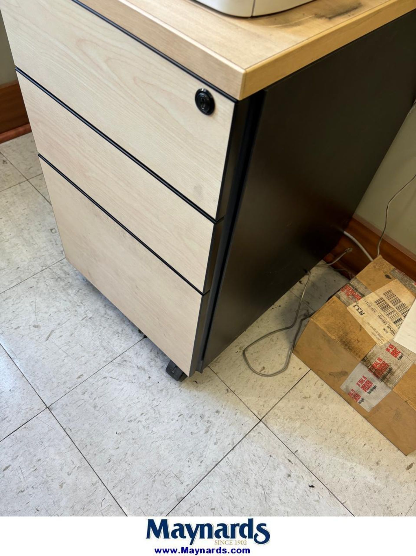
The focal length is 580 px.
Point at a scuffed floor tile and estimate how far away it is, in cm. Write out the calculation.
Pixel: (151, 429)
Edge pixels: (56, 417), (241, 437)
Span in the image = sqrt((241 - 56)^2 + (437 - 417)^2) = 186 px
True span: about 34.3 cm
Depth = focal length * true span / span in the image = 580 * 34.3 / 186 = 107.0 cm
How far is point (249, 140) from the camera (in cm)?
69.7
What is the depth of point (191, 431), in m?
1.078
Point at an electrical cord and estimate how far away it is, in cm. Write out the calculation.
Pixel: (289, 327)
Edge pixels: (256, 373), (348, 248)
Span in the image = sqrt((348 - 256)^2 + (373 - 248)^2) = 155 px
True span: about 31.7 cm
Depth = focal length * true span / span in the image = 580 * 31.7 / 155 = 118.6 cm
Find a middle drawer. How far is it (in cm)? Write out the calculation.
Pixel: (121, 187)
Edge pixels: (18, 76), (208, 284)
Span in the image = sqrt((208 - 18)^2 + (284 - 76)^2) = 282 px
True span: about 41.7 cm
Depth = focal length * true span / span in the image = 580 * 41.7 / 282 = 85.8 cm
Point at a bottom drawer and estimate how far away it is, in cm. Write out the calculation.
Pixel: (125, 271)
Edge pixels: (40, 162), (192, 352)
Span in the image = sqrt((192 - 40)^2 + (352 - 162)^2) = 243 px
True span: about 41.9 cm
Depth = focal length * true span / span in the image = 580 * 41.9 / 243 = 100.0 cm
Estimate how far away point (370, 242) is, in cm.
127.6
